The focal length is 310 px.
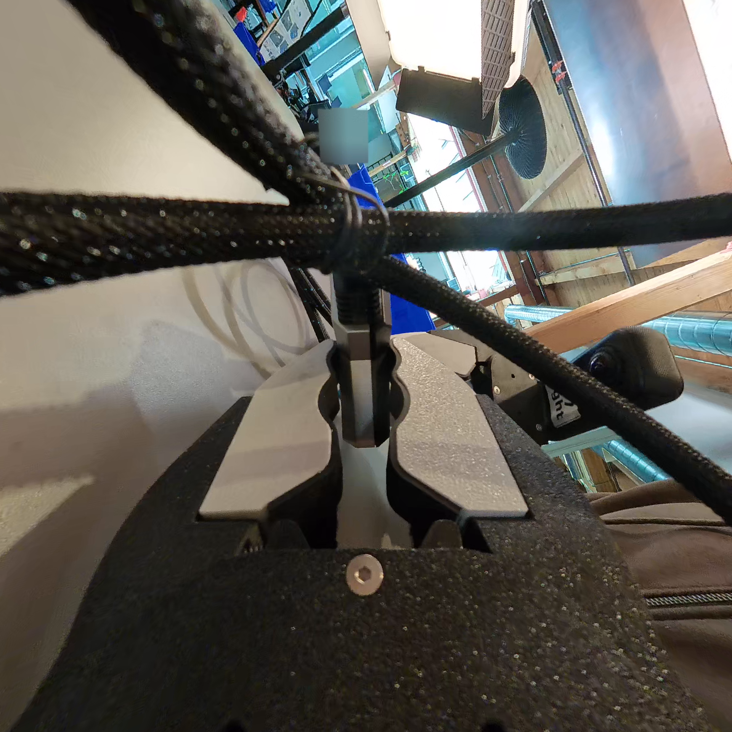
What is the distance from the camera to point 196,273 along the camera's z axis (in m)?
0.178

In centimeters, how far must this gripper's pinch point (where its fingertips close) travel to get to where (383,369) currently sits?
3.3

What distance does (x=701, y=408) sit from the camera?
2.508 meters

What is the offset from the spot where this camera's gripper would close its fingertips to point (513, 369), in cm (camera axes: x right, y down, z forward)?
(11.3, 1.2, 8.9)

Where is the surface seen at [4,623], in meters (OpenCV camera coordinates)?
(-0.083, 0.059, 0.070)

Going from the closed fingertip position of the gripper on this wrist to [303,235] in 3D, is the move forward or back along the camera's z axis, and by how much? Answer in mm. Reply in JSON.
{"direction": "back", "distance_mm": 86}

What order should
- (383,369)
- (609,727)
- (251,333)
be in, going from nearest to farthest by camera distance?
(609,727), (383,369), (251,333)

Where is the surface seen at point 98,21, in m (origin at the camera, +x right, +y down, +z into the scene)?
(-0.031, -0.040, 0.036)

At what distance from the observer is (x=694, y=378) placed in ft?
9.522

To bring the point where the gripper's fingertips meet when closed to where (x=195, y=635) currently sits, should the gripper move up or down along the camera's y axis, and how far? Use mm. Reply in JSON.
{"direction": "down", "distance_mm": 48}

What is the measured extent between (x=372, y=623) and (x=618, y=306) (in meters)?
2.091

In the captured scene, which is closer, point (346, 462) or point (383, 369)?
point (383, 369)

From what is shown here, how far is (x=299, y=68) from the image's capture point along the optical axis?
435.5 cm

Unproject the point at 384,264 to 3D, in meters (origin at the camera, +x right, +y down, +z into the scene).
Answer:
(0.004, -0.023, 0.069)

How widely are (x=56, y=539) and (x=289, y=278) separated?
10.07 inches

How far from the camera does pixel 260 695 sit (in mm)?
38

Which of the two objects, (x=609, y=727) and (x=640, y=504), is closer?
(x=609, y=727)

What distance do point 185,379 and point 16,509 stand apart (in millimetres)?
70

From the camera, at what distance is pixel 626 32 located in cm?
161.3

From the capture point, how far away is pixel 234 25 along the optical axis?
1.959 m

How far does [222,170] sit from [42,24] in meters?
0.119

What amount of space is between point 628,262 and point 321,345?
4140 mm

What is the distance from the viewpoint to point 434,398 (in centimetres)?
9.2

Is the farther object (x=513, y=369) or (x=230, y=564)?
(x=513, y=369)

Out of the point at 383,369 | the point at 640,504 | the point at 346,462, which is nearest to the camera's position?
the point at 383,369

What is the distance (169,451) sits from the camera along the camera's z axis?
0.401ft

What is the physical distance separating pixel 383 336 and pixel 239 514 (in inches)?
2.67
